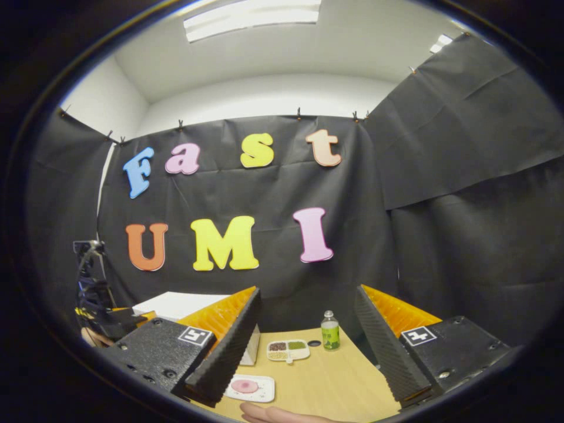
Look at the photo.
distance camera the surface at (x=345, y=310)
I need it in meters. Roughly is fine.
around 0.76 meters
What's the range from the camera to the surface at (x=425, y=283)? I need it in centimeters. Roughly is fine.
around 58 centimeters
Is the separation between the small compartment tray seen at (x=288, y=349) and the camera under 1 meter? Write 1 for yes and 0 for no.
1
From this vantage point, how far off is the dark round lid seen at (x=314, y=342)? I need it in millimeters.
around 578 millimeters
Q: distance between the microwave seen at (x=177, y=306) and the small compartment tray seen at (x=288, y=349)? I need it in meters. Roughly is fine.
around 0.45 meters
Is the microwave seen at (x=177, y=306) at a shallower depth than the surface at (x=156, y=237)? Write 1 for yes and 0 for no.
1
